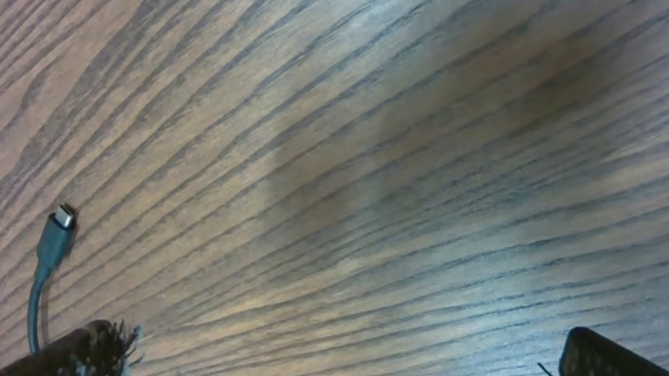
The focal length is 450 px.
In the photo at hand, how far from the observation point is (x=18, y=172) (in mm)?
199

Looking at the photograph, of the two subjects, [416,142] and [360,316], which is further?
[360,316]

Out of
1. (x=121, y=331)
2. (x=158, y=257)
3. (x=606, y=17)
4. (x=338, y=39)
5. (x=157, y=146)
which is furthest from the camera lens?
(x=121, y=331)

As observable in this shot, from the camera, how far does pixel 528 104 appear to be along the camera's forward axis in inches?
5.05

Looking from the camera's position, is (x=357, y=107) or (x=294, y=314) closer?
(x=357, y=107)

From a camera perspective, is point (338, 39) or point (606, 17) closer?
point (606, 17)

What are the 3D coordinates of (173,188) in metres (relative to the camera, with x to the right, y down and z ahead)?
(-0.063, 0.000, 0.177)

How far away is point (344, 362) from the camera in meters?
0.18

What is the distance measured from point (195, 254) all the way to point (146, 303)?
0.04 m

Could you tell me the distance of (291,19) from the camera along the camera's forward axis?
14.0 cm

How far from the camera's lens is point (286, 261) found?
0.17 m

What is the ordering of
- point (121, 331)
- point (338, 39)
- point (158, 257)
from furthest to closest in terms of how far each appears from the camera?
point (121, 331)
point (158, 257)
point (338, 39)

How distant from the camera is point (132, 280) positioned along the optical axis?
0.666ft

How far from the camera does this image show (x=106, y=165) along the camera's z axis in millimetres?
182

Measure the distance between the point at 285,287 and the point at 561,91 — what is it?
12.1cm

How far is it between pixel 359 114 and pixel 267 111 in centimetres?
3.2

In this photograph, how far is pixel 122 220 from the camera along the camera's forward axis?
0.627ft

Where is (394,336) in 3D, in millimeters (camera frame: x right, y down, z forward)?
(24, 58, 173)

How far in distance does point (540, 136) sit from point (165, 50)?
12.7cm

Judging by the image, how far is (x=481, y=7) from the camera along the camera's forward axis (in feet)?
0.40

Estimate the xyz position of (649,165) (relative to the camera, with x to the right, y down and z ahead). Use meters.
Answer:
(0.091, -0.007, 0.125)

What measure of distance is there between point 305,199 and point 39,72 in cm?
11.7

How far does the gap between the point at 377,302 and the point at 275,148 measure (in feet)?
0.23
